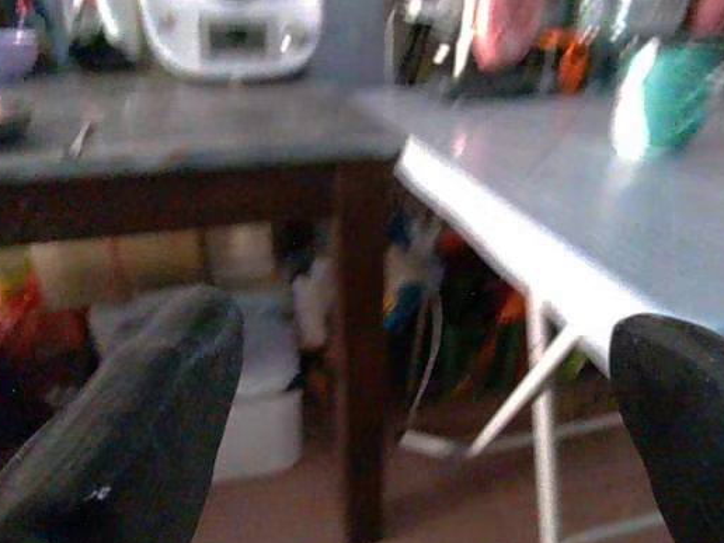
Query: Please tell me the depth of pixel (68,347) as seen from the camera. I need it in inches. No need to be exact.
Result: about 46 inches
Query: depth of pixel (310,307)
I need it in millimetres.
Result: about 1131 millimetres
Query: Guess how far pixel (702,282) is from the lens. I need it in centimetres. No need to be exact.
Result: about 30 centimetres
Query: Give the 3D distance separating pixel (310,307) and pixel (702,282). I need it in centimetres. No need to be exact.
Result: about 88 centimetres
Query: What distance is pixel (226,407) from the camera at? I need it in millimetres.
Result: about 94 millimetres
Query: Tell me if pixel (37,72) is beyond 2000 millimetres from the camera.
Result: no
